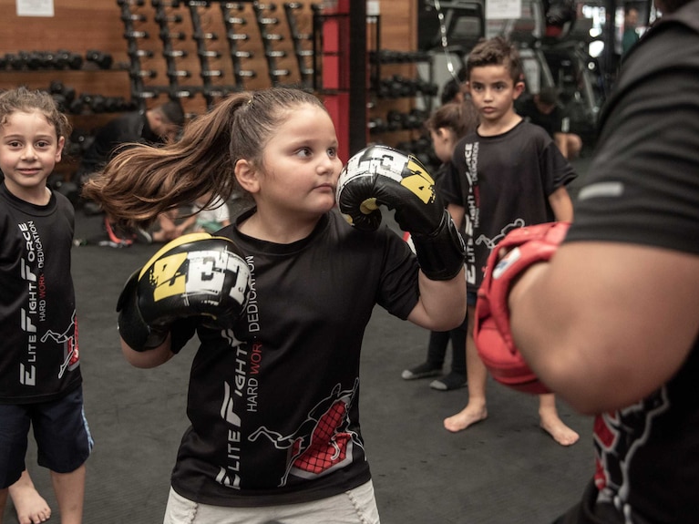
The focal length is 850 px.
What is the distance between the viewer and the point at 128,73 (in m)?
8.01

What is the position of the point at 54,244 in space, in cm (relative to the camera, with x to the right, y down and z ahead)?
(-75, -4, 215)

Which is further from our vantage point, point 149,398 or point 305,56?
point 305,56

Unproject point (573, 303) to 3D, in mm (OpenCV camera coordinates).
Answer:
(187, 35, 705)

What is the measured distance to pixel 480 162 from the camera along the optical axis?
9.84 ft

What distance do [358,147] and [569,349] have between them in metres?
6.62

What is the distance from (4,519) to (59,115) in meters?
1.17

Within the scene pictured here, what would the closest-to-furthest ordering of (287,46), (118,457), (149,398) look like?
1. (118,457)
2. (149,398)
3. (287,46)

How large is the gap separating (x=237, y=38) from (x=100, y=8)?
4.40ft

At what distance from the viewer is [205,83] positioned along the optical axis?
8265 millimetres

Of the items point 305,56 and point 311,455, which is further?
point 305,56

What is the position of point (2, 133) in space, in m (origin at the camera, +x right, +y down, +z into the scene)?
(-0.89, -0.33, 2.17)

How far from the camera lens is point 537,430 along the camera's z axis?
10.2ft

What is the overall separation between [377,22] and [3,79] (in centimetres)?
334

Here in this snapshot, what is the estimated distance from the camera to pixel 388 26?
10313 mm

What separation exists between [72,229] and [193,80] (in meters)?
6.78

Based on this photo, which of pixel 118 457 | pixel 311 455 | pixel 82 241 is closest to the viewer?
pixel 311 455

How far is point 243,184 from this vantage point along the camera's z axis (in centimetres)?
158

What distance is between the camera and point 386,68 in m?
10.3

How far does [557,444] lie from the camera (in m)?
2.98

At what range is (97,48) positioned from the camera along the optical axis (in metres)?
8.01

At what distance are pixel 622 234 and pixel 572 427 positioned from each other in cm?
259

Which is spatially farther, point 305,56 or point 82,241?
point 305,56
